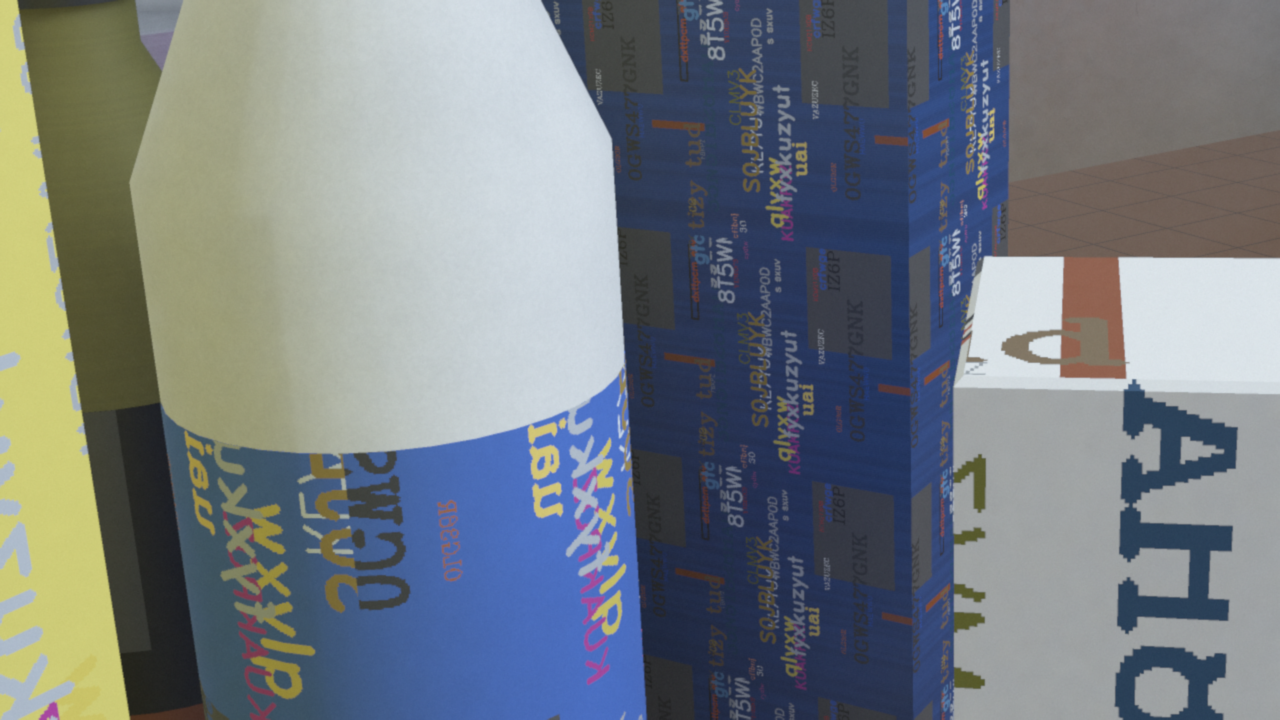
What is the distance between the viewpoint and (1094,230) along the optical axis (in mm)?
952

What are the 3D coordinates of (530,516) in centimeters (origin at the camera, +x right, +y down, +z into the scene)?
(-1.7, 2.4, 28.8)

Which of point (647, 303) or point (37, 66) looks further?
point (647, 303)

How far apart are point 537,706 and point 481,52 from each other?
102mm

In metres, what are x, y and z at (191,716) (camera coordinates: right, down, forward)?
(-0.092, 0.073, 0.386)

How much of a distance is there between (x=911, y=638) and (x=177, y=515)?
0.521ft

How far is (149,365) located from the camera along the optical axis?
0.363 meters

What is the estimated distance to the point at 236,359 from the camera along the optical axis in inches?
10.88

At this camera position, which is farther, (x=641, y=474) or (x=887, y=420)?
(x=641, y=474)

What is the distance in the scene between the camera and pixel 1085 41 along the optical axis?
9.261 feet

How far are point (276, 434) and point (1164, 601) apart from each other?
0.493ft

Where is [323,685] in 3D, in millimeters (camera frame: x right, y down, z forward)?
(-49, 50, 290)

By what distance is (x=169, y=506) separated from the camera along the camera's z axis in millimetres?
372

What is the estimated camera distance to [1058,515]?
0.165m

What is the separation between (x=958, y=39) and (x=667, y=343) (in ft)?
0.288

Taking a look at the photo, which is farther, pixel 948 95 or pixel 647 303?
pixel 647 303

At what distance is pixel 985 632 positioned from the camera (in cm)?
17.0

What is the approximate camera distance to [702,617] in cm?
41.8

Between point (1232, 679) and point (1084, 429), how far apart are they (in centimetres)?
2.7

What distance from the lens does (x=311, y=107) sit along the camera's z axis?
266mm

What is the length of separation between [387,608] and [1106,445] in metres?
0.148
